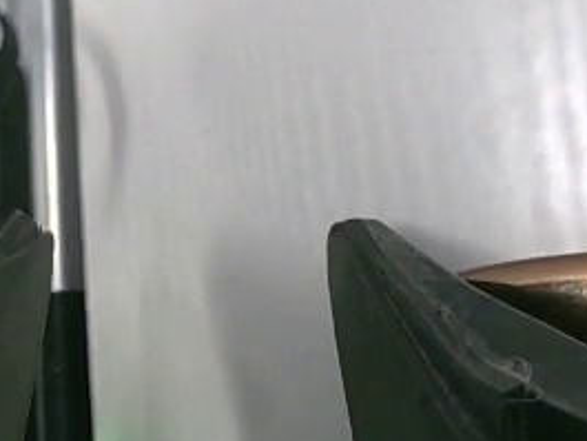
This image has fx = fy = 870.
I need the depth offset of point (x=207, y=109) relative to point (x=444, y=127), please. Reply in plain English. Around 3.0 centimetres, I think.
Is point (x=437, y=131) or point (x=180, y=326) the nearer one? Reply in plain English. Point (x=437, y=131), it seems.
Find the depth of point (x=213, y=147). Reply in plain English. Approximately 17.7 centimetres.
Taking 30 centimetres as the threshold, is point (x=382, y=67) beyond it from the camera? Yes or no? No
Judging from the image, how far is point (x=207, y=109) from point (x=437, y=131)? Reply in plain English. roughly 5.2 centimetres
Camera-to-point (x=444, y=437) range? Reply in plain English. 9.0 centimetres or so.
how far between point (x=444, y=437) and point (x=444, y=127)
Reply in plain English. Best guess: 7.0 centimetres.
